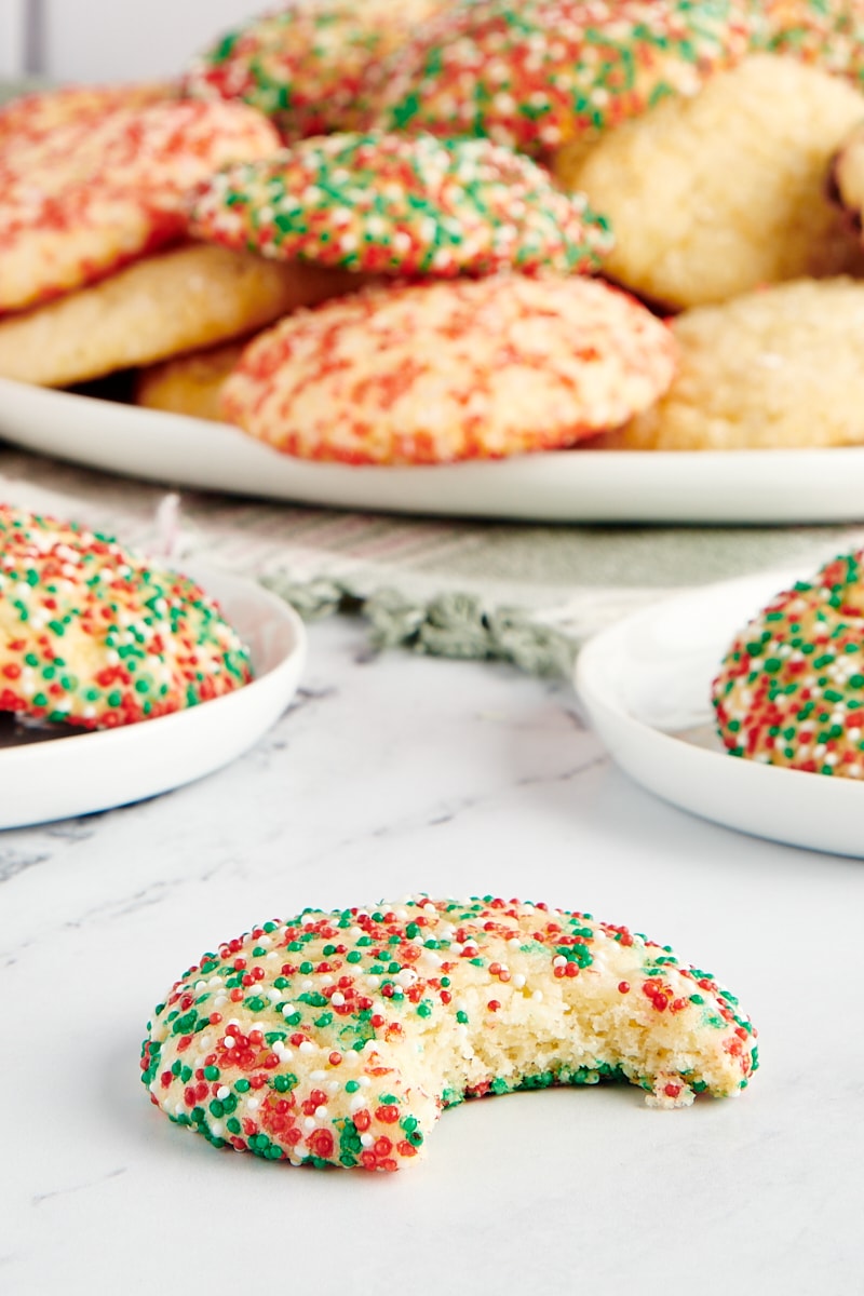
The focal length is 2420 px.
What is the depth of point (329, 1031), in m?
0.269
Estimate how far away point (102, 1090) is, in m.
0.279
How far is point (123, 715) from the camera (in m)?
0.349
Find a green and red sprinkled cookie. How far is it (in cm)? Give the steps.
Pixel: (427, 1025)
Opposite edges: (147, 1051), (732, 999)
Size in pixels = sqrt((732 - 147)^2 + (1051 - 999)^2) = 587 px
Actual size: about 6.7 cm
Depth = focal length * actual size / size in pixels = 2420 * 6.7 / 587 = 27.6 cm
